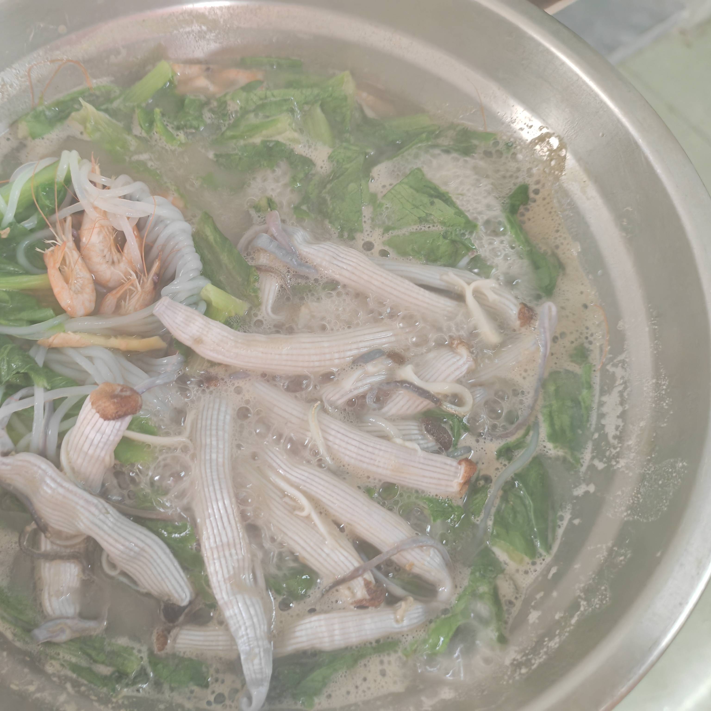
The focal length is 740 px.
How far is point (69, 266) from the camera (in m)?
0.30
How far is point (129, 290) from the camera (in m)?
0.30
